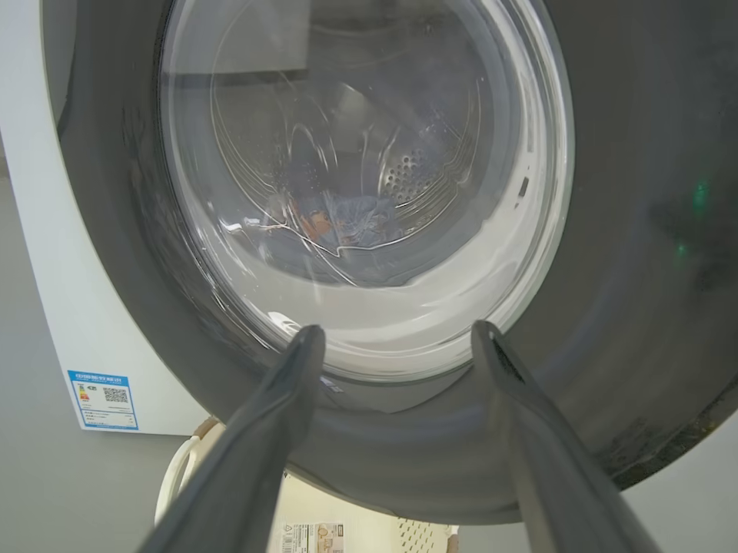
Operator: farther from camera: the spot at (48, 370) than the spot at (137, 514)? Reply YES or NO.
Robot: YES
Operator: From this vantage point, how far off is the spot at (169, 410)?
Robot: About 470 mm
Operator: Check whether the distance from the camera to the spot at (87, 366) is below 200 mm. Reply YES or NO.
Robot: NO
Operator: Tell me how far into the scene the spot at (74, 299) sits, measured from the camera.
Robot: About 382 mm
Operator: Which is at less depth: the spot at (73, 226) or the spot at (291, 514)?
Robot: The spot at (73, 226)
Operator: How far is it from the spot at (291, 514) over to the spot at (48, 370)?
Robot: About 382 mm
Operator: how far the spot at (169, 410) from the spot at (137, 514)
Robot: About 113 mm
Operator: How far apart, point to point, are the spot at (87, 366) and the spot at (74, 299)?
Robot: About 90 mm
